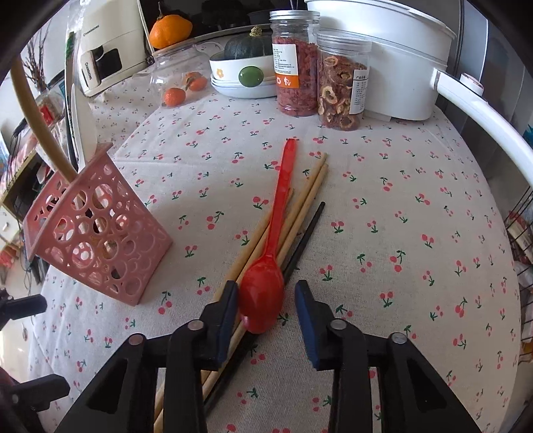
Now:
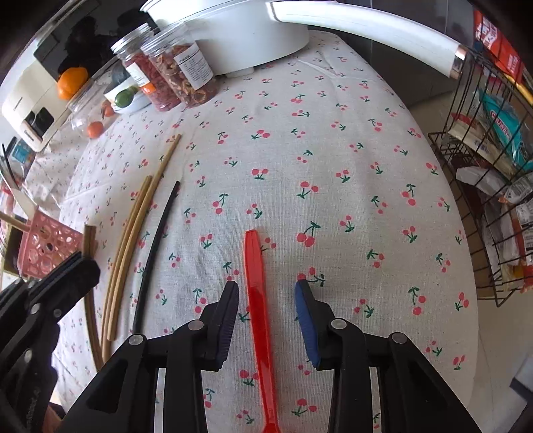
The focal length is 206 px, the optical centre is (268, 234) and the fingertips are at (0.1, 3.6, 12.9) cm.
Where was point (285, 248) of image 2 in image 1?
[448, 316]
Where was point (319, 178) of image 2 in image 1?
[465, 260]
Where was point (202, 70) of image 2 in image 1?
[363, 98]
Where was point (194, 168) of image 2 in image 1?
[359, 205]
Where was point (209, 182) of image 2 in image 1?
[381, 231]
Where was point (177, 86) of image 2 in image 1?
[333, 98]
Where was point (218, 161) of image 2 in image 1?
[388, 210]
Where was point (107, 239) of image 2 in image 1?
[198, 247]
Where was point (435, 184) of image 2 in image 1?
[514, 279]
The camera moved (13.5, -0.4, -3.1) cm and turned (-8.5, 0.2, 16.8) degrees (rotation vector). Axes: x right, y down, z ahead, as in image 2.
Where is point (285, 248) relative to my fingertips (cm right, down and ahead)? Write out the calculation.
Match in image 1: (448, 316)
Lens distortion: too large to triangulate
Depth ≈ 13.7 cm
Right of the camera = (x - centre x) · depth / focal length = (285 - 268) · 13.7 / 206 = 1.1 cm
Down from the camera = (y - centre y) · depth / focal length = (248 - 234) · 13.7 / 206 = 0.9 cm
From the fingertips = (right, down, depth) - fingertips = (1.1, 0.9, 13.7) - (0.1, 3.6, 12.9) = (1.0, -2.7, 0.8) cm
Between the fingers? no
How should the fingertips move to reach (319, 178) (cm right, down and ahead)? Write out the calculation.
Match in image 1: (465, 260)
Lens distortion: too large to triangulate
Depth ≈ 14.8 cm
Right of the camera ≈ 3.9 cm
Down from the camera ≈ -4.2 cm
From the fingertips = (right, down, depth) - fingertips = (3.9, -4.2, 14.8) - (0.1, 3.6, 12.9) = (3.8, -7.8, 1.9) cm
Between the fingers? no
